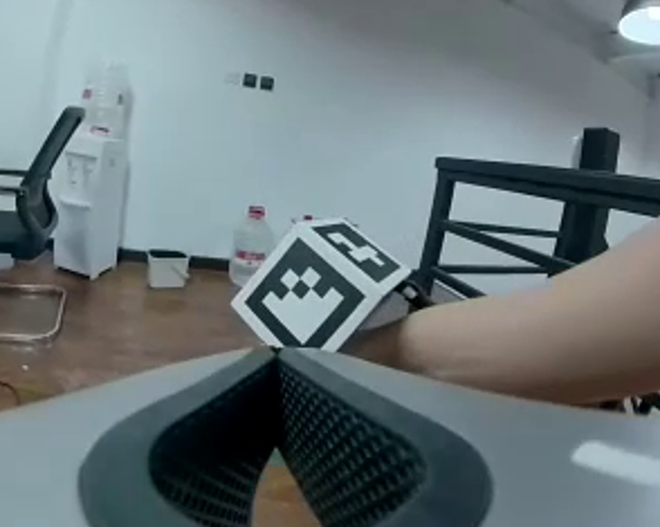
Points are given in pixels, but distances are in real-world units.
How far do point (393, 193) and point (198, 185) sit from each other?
1419mm

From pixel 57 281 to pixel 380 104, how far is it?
2.36 m

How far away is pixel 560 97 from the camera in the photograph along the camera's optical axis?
2826mm

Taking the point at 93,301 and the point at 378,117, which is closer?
the point at 93,301

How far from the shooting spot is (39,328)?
3.664 feet

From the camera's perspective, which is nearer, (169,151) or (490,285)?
(169,151)

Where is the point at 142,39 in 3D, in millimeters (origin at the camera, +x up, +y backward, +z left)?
(1325, -1518, 1108)

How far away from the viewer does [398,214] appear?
258.2 centimetres

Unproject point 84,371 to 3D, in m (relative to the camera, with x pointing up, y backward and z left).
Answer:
(-0.433, -1.028, 0.851)

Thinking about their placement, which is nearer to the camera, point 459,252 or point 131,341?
point 131,341

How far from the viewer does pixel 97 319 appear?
1333 mm

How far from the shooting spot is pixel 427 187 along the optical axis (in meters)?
2.59

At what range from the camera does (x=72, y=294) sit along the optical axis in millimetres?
1440

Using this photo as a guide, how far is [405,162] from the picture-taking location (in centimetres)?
245.0

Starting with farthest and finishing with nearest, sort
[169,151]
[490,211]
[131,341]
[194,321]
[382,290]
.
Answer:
1. [490,211]
2. [169,151]
3. [194,321]
4. [131,341]
5. [382,290]

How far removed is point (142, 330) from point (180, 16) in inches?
71.77

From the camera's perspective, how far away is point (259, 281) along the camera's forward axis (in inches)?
7.54

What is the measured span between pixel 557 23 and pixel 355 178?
270.7 centimetres

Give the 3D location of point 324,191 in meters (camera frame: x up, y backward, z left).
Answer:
(0.496, -2.315, 0.032)

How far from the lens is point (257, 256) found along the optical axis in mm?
2066

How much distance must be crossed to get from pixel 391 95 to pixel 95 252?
2209 mm

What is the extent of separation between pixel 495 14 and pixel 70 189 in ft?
11.22

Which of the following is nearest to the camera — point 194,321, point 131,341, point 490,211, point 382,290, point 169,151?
point 382,290
